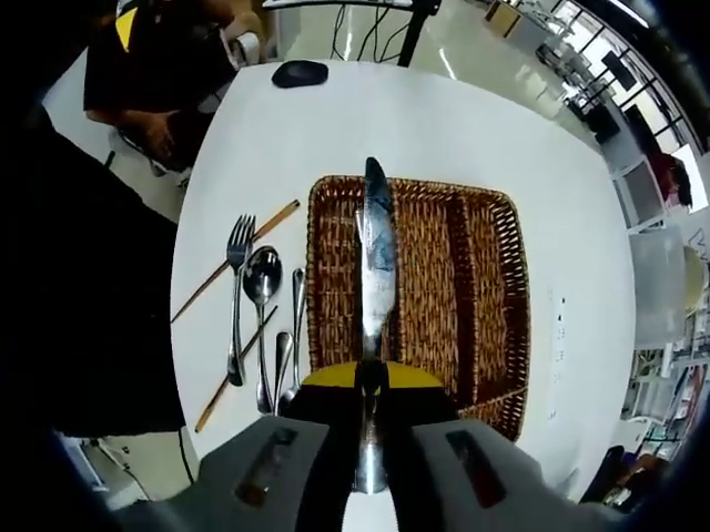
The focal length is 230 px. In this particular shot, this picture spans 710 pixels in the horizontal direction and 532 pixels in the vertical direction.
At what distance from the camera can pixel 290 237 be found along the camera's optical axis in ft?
0.86

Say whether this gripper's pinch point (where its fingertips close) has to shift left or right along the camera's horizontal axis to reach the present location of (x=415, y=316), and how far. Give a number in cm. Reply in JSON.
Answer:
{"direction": "right", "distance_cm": 4.2}

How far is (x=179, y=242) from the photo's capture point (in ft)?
0.78

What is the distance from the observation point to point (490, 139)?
354 millimetres

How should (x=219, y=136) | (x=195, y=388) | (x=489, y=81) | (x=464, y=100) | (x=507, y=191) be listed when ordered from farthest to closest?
(x=489, y=81)
(x=464, y=100)
(x=507, y=191)
(x=219, y=136)
(x=195, y=388)

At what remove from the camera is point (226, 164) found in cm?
26.9

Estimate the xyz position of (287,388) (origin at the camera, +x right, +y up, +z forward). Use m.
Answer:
(-0.091, -0.148, 0.225)

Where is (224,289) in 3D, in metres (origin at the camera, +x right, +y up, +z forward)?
(-0.169, -0.037, 0.238)

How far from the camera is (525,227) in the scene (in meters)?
0.32

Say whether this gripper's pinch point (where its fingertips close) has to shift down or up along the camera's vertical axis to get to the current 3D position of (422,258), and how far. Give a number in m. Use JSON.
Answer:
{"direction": "up", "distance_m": 0.055}

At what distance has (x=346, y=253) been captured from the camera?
0.867ft

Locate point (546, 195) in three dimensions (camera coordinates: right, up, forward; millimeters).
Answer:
(350, 123, 352)

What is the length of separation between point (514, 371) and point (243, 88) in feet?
2.07

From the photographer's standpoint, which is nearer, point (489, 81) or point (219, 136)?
point (219, 136)

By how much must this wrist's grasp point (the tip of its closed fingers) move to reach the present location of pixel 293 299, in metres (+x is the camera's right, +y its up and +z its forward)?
(-0.095, 0.009, 0.121)

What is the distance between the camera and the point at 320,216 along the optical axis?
0.26 metres

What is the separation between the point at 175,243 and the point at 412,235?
1.034 feet

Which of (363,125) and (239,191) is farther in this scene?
(363,125)

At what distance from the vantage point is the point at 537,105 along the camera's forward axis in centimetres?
186.9

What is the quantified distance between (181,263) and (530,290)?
503 millimetres

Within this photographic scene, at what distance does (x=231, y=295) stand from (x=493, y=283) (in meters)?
0.33

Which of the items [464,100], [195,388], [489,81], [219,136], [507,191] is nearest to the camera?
[195,388]

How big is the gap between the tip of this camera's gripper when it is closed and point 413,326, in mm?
137

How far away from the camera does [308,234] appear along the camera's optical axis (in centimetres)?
21.5

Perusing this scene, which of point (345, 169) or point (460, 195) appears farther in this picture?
point (345, 169)

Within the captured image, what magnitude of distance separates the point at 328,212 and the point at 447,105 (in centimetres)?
31.4

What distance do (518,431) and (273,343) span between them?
33.8 cm
